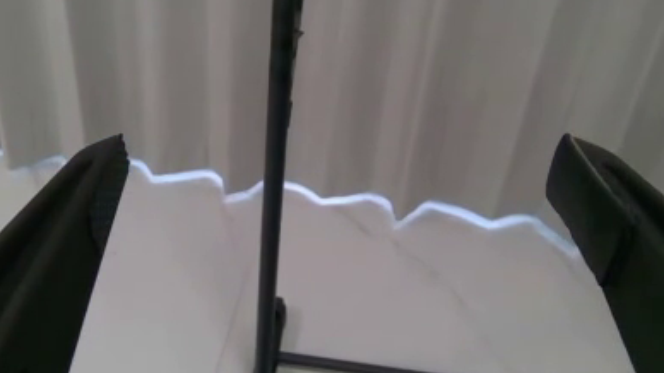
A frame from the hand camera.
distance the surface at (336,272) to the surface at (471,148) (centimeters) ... 44
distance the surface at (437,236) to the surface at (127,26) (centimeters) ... 87
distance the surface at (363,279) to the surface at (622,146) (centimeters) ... 64
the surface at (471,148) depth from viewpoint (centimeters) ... 132
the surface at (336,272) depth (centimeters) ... 120
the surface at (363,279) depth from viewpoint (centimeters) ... 119
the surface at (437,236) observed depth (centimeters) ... 134
